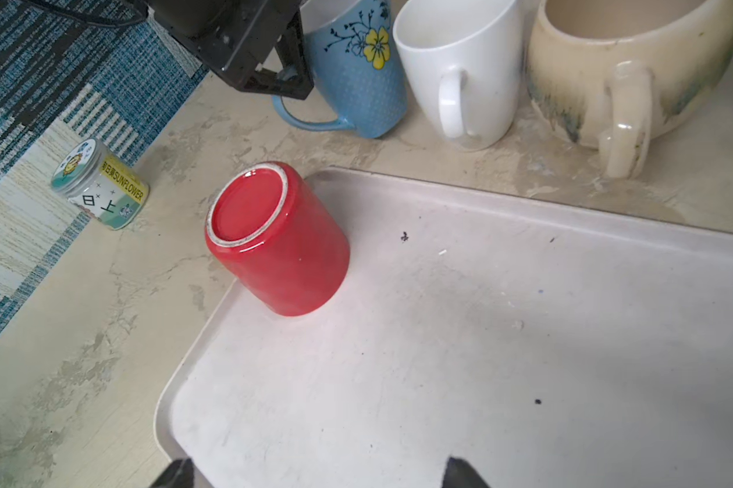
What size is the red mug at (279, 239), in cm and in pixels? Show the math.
Physical size ~ 11.6 cm
Edge pixels: (227, 183), (332, 296)
Apparent size = sqrt((332 - 227)**2 + (296 - 183)**2) = 154 px
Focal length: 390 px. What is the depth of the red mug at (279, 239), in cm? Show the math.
Depth = focal length * physical size / apparent size = 390 * 11.6 / 154 = 29.4 cm
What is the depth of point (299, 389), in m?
0.289
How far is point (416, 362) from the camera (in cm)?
25.9
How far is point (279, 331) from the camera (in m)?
0.325
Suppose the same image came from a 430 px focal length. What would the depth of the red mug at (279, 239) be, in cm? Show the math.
Depth = focal length * physical size / apparent size = 430 * 11.6 / 154 = 32.4 cm
